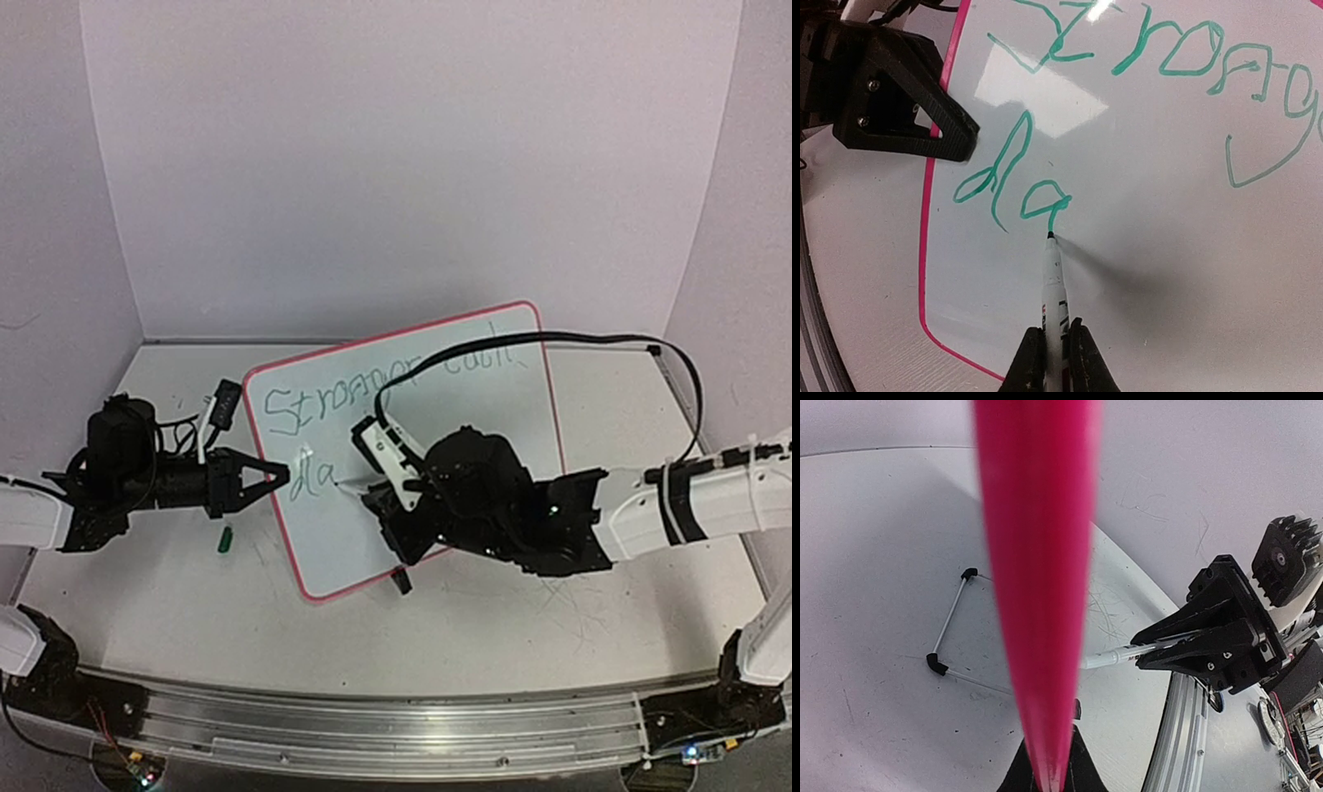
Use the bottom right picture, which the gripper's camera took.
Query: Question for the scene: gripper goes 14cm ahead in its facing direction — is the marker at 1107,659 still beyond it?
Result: No.
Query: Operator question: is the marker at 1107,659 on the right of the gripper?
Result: Yes.
